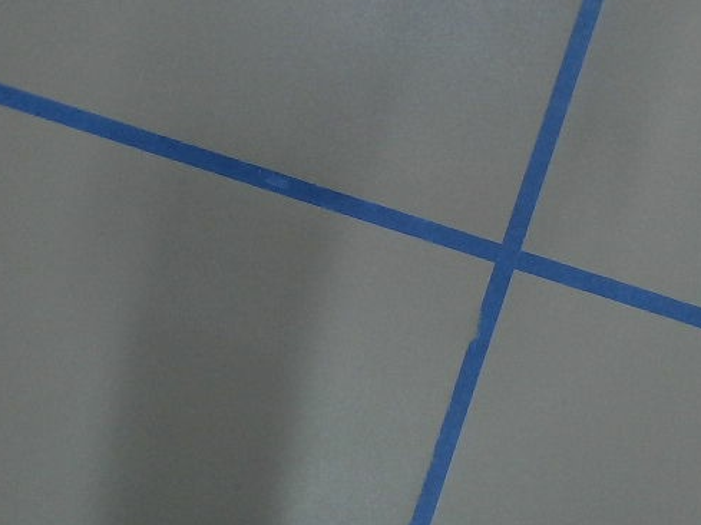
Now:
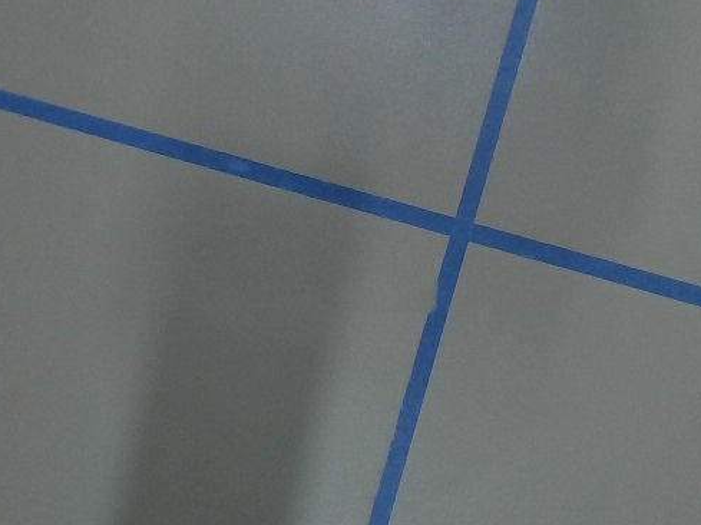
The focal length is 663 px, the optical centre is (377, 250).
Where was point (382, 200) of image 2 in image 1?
[426, 223]
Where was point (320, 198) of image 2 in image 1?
[362, 219]
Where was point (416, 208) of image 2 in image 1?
[461, 233]
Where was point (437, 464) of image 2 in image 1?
[473, 492]
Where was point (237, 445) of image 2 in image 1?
[270, 469]
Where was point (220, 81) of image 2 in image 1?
[260, 91]
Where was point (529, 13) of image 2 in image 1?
[588, 31]
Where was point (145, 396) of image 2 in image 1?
[176, 418]
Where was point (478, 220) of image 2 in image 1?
[525, 247]
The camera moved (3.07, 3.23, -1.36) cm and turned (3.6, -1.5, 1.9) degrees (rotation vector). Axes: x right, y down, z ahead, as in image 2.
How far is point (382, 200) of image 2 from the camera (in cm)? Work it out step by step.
In image 1: (426, 223)
Lens distortion: small
With the camera's turn undone = (426, 223) rotated by (-3.6, 1.5, -1.9) degrees = (443, 263)
Parallax in y = 263 - 200 = 63 px
Pixels from centre = 263 - 250 = 13 px
Depth = (focal length * move down - pixels from centre * move ahead) / parallax = (663 * 3.23 - 13 * (-1.36)) / 63 = (2141.49 - (-17.68)) / 63 = 2159.17 / 63 = 34.3 cm
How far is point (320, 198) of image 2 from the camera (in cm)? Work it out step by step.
In image 1: (362, 219)
Lens distortion: small
With the camera's turn undone = (362, 219) rotated by (-3.6, 1.5, -1.9) degrees = (379, 261)
Parallax in y = 261 - 198 = 63 px
Pixels from centre = 261 - 250 = 11 px
Depth = (focal length * move down - pixels from centre * move ahead) / parallax = (663 * 3.23 - 11 * (-1.36)) / 63 = (2141.49 - (-14.96)) / 63 = 2156.45 / 63 = 34.2 cm
